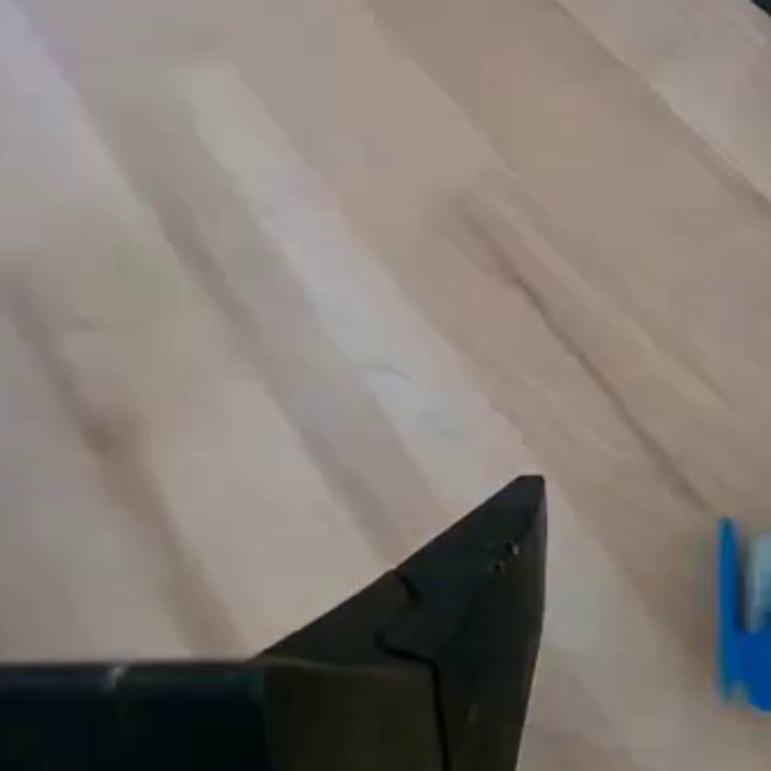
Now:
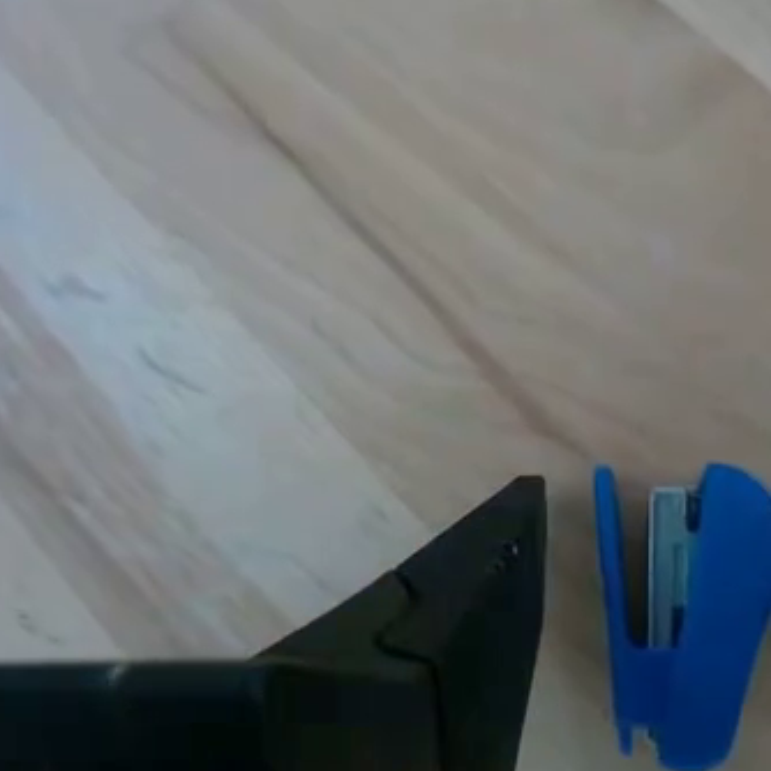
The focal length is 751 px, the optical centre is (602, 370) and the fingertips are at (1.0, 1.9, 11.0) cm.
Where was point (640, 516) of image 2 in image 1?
[743, 552]
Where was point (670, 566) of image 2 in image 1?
[767, 586]
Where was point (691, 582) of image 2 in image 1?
out of view
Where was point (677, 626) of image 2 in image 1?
[769, 623]
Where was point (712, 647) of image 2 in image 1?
out of view
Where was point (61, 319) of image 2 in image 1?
[379, 388]
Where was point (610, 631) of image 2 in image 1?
[721, 622]
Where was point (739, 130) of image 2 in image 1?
out of view
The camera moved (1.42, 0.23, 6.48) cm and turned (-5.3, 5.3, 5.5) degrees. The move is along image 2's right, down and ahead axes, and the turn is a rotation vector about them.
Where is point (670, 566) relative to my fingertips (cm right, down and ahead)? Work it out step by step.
In image 1: (767, 586)
Lens distortion: small
With the camera's turn undone = (767, 586) rotated by (5.3, -5.3, -5.5) degrees = (709, 497)
Shift in y = 497 - 566 = -69 px
Pixels from centre = 497 - 370 = 127 px
Depth = (focal length * move down - pixels from centre * move ahead) / shift = (751 * 0.23 - 127 * 6.48) / (-69) = (172.73 - 822.96) / (-69) = -650.23 / (-69) = 9.4 cm
Right of the camera = (x - centre x) * depth / focal length = (670 - 602) * 9.4 / 751 = 0.9 cm
Down from the camera = (y - centre y) * depth / focal length = (566 - 370) * 9.4 / 751 = 2.5 cm
Offset = (right, down, depth) - fingertips = (0.9, 2.5, 9.4) - (1.0, 1.9, 11.0) = (-0.1, 0.6, -1.6) cm
Is that point where the fingertips would close? yes
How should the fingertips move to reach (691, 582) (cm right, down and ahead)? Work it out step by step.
In image 1: out of view, so can't triangulate
Estimated depth: about 9.7 cm
Right of the camera = (x - centre x) * depth / focal length = (691 - 602) * 9.7 / 751 = 1.1 cm
Down from the camera = (y - centre y) * depth / focal length = (582 - 370) * 9.7 / 751 = 2.7 cm
Offset = (right, down, depth) - fingertips = (1.1, 2.7, 9.7) - (1.0, 1.9, 11.0) = (0.1, 0.8, -1.3) cm
Is that point where the fingertips would close? yes
